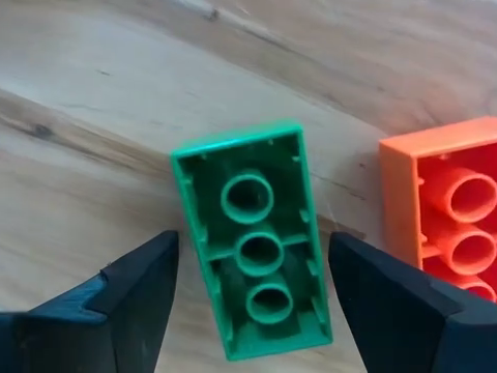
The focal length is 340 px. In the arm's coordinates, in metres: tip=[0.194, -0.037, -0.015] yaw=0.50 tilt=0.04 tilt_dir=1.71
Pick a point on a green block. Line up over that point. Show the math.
Green block: pixel (257, 254)
Going straight down, the gripper lands at: (259, 248)
Error right in the image ≈ -0.003 m
Error up in the image ≈ 0.004 m
Image right, in the arm's axes = (cos(yaw), sin(yaw)) = (cos(0.50), sin(0.50)) = (0.878, 0.479)
Image up, in the arm's axes = (-sin(yaw), cos(yaw)) = (-0.479, 0.878)
Move = error right × image right + error up × image up = -0.003 × (0.878, 0.479) + 0.004 × (-0.479, 0.878) = (-0.005, 0.002) m
Target = tip + move = (0.194, -0.037) + (-0.005, 0.002) = (0.189, -0.035) m
Length of the move = √((-0.005)² + 0.002²) = 0.005 m
Lined up before the move (within 0.02 m)? 0.005 < 0.02, so yes
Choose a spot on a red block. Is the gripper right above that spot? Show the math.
Red block: pixel (470, 217)
Going straight down, the gripper lands at: (259, 248)
Error right in the image ≈ 0.053 m
Error up in the image ≈ 0.018 m
Image right, in the arm's axes = (cos(yaw), sin(yaw)) = (cos(0.50), sin(0.50)) = (0.878, 0.479)
Image up, in the arm's axes = (-sin(yaw), cos(yaw)) = (-0.479, 0.878)
Move = error right × image right + error up × image up = 0.053 × (0.878, 0.479) + 0.018 × (-0.479, 0.878) = (0.038, 0.041) m
Target = tip + move = (0.194, -0.037) + (0.038, 0.041) = (0.232, 0.004) m
Length of the move = √(0.038² + 0.041²) = 0.056 m
Lined up (within 0.02 m)? 0.056 ≥ 0.02, so no
